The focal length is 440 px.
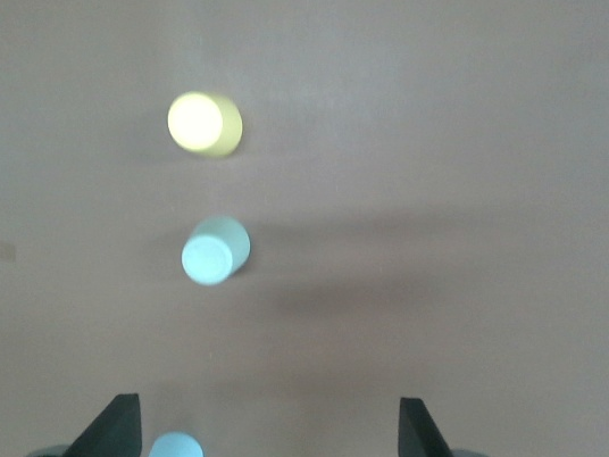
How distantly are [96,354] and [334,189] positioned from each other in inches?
15.52

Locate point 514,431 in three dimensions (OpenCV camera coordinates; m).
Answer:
(0.292, 0.283, 0.597)

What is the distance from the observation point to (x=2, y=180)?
555 mm

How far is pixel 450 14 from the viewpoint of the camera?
0.51 meters

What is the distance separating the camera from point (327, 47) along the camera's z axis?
20.50 inches

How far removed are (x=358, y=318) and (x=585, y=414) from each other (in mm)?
345

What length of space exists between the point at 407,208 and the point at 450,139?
97 mm

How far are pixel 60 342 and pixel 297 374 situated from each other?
0.33 metres

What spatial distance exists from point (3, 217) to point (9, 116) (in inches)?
5.05

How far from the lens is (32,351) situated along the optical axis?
1.948ft

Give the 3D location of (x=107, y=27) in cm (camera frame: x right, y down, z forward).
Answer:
(-23.2, -23.6, 52.3)

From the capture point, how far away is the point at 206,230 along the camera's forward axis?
505mm

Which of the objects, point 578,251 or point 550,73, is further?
point 578,251

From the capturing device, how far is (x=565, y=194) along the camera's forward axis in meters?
0.54

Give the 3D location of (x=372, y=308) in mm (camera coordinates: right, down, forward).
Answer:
(89, 105, 573)

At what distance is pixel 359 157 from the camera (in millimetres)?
541

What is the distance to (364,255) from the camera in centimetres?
56.1

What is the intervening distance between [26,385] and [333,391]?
0.43m

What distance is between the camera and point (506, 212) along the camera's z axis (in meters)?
0.55

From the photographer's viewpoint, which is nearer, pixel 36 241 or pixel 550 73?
pixel 550 73
